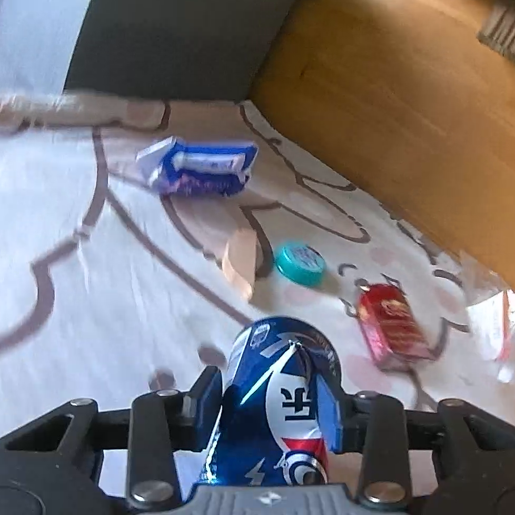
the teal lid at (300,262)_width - 0.051m
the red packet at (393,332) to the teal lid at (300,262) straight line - 0.107m
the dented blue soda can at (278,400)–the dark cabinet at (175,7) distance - 0.514m
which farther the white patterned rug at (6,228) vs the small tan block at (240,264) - The small tan block
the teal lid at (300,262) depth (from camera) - 0.365m
